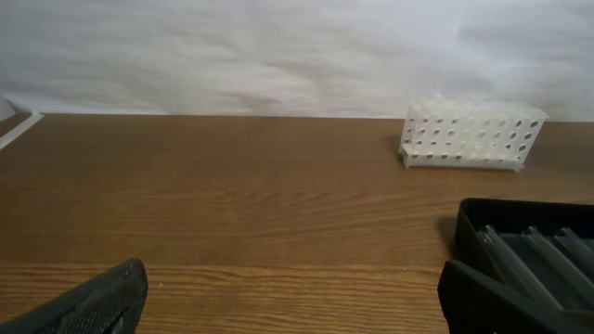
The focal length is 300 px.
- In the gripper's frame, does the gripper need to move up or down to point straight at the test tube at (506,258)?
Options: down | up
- down
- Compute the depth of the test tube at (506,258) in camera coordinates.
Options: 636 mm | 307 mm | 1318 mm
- 307 mm
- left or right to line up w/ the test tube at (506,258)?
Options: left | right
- right
